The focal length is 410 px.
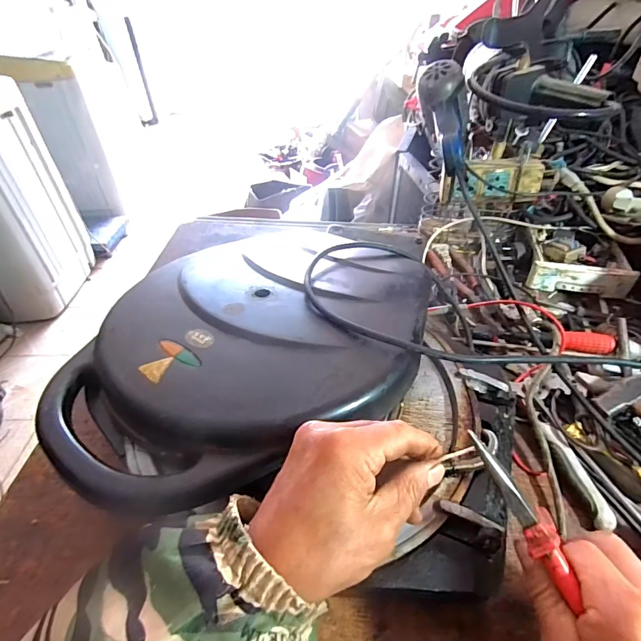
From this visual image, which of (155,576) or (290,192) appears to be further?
(290,192)

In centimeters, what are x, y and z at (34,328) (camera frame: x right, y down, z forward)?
(-121.8, 3.2, 173.7)

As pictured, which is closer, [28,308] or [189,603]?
[189,603]

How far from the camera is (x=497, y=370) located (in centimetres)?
41.0

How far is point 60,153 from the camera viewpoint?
6.727ft

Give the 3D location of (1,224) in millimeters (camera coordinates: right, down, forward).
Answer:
(-1177, -356, 1505)

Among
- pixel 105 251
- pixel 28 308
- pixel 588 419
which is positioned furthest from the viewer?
pixel 105 251

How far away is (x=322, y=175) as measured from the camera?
252.7 cm

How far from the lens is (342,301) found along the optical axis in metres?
0.394

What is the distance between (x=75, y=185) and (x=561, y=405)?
8.037 ft

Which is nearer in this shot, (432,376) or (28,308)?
(432,376)

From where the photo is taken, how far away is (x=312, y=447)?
238mm

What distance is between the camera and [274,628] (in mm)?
206

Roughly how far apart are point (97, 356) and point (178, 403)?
4.42 inches

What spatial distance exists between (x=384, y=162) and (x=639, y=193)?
3.938ft

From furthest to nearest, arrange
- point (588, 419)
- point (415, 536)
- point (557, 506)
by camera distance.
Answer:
1. point (588, 419)
2. point (557, 506)
3. point (415, 536)

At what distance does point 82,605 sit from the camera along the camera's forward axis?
24.0 cm

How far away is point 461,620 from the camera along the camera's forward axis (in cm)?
30.2

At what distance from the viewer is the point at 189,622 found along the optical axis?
0.199 m

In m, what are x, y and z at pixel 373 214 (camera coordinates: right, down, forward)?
(0.234, -0.470, 1.804)

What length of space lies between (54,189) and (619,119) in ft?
6.641

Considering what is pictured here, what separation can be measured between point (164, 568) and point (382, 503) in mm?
124

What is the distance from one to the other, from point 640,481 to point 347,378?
11.12 inches
